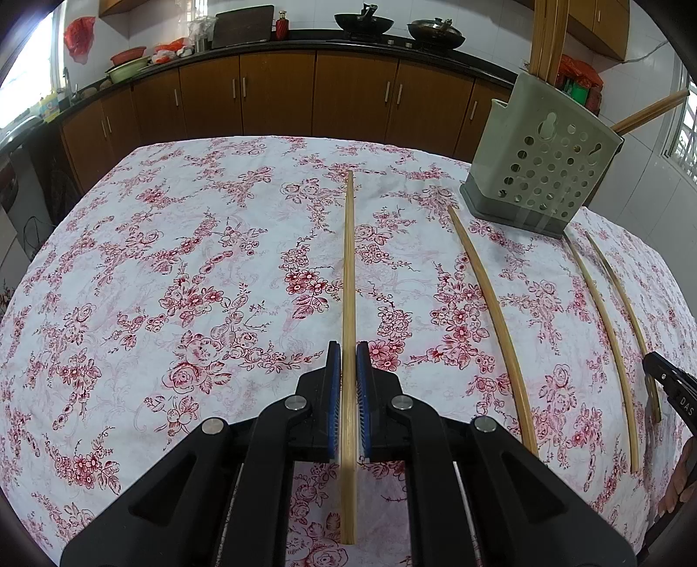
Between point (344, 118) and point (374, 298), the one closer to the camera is point (374, 298).
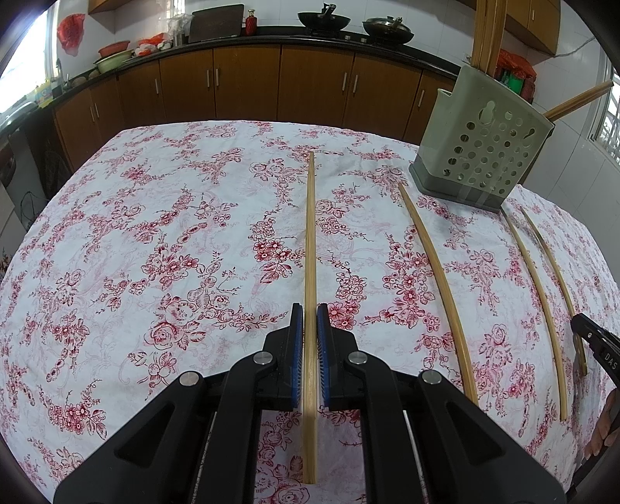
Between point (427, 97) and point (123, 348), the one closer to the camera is point (123, 348).
